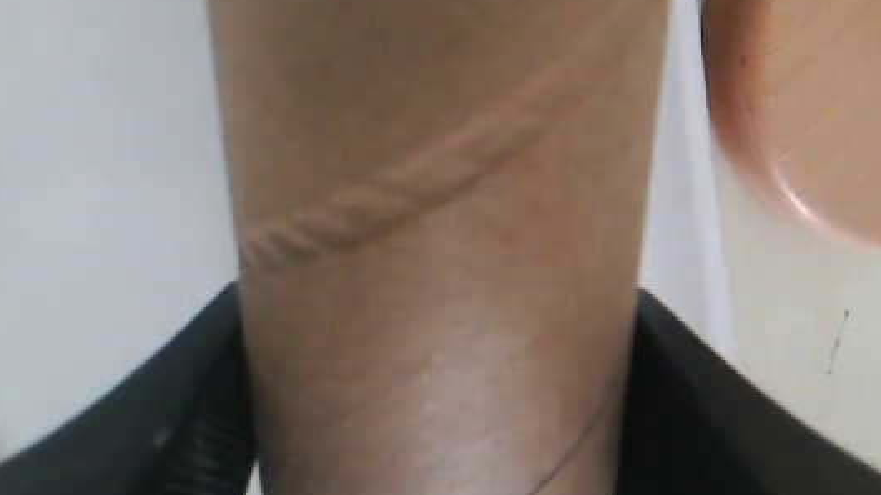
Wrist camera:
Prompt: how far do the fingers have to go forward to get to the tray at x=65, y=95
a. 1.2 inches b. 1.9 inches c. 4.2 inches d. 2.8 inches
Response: d.

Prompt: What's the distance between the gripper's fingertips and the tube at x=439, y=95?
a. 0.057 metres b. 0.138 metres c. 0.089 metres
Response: a.

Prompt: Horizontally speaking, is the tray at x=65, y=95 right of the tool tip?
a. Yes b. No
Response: b.

